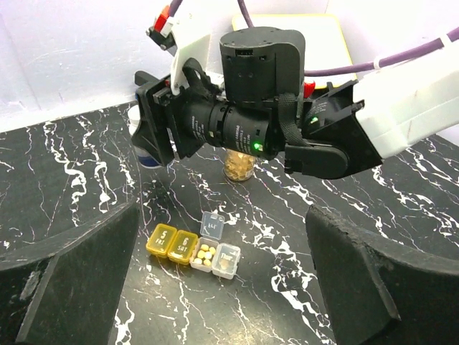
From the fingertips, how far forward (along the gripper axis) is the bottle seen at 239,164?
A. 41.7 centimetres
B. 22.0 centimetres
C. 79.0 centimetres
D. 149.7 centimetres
B. 22.0 centimetres
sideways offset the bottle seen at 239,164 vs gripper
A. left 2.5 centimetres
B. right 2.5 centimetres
B. right 2.5 centimetres
